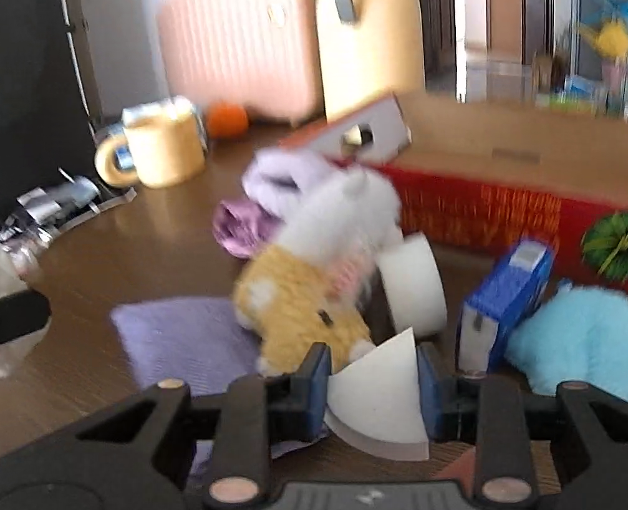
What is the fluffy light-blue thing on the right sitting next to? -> It is next to a small blue and white carton.
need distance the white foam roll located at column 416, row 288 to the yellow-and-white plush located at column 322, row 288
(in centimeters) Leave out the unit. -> 5.1
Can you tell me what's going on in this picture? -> A black two-fingered gripper is holding a white wedge-shaped piece over a cluttered brown table with a plush toy, purple cloth, a mug, a small blue carton and a large open box.
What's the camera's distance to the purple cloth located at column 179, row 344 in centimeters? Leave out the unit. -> 25.2
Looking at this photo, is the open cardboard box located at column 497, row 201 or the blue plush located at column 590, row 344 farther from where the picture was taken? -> open cardboard box
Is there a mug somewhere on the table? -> Yes, there is a yellowish mug toward the back left of the table.
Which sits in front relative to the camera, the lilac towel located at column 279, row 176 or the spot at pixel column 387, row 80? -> lilac towel located at column 279, row 176
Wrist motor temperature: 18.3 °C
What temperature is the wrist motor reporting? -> 18.3 °C
